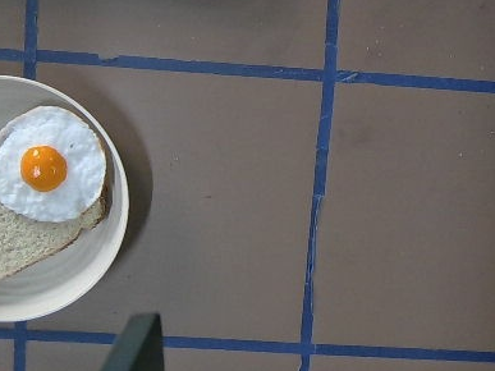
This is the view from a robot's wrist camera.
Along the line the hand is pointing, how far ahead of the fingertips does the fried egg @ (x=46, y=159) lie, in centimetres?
About 29 centimetres.

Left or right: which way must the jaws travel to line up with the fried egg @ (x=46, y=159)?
Left.

